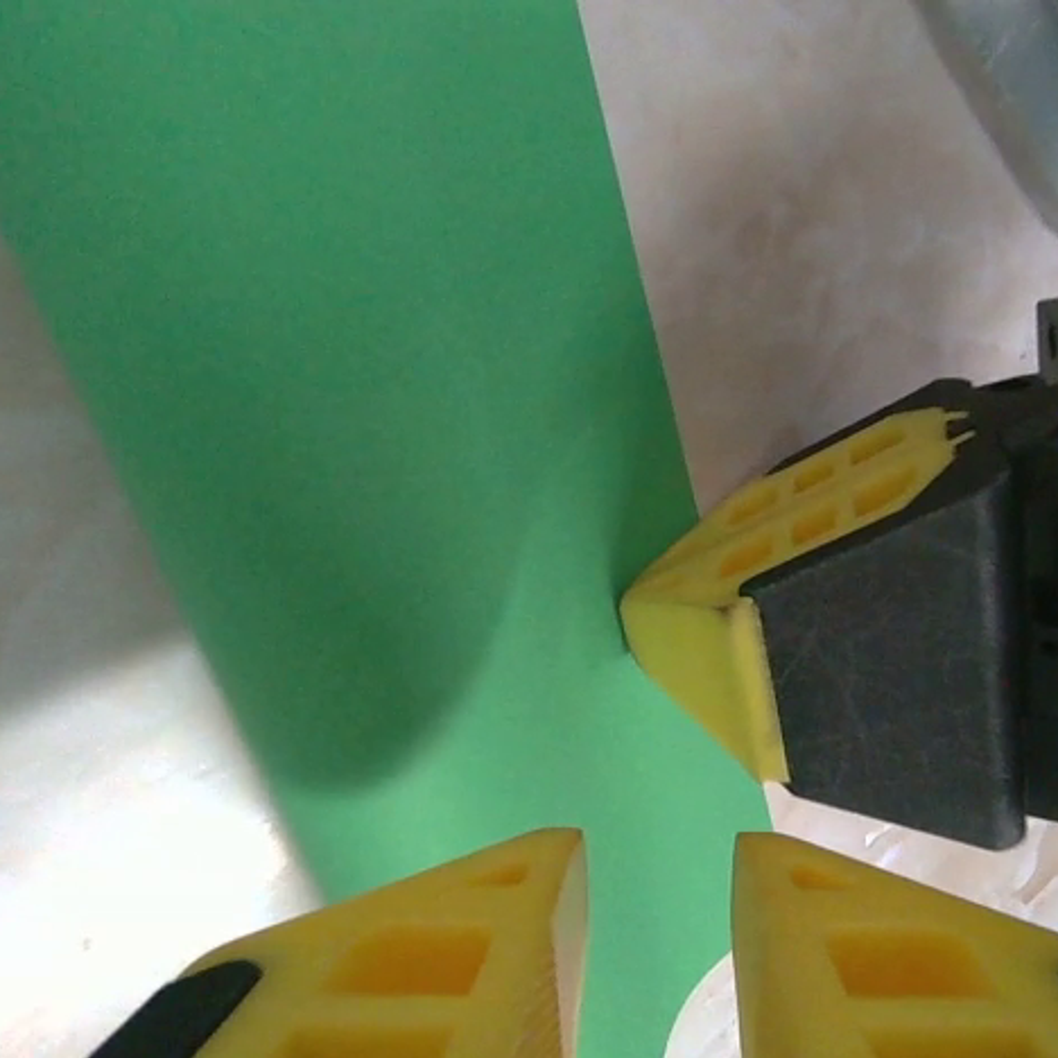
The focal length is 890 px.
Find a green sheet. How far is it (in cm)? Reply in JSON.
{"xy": [322, 243], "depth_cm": 11.8}
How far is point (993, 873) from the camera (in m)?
0.260
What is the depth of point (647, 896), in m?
0.176
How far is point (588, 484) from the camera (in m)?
0.150
